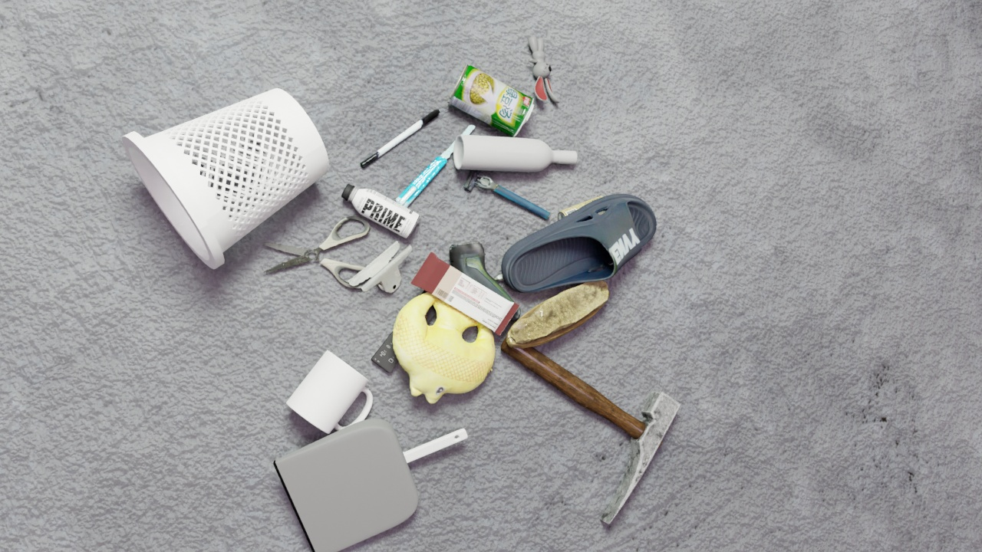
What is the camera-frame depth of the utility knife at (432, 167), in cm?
108.3
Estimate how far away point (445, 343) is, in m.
0.998
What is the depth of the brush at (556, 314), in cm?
108.1
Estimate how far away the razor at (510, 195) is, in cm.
110.5
